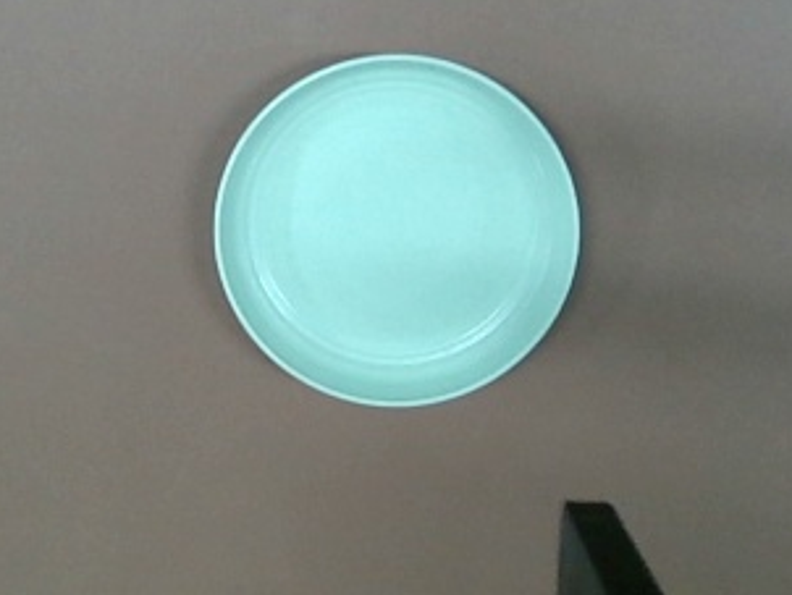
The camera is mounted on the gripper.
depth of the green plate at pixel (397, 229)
57.7 cm
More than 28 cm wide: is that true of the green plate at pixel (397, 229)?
nope
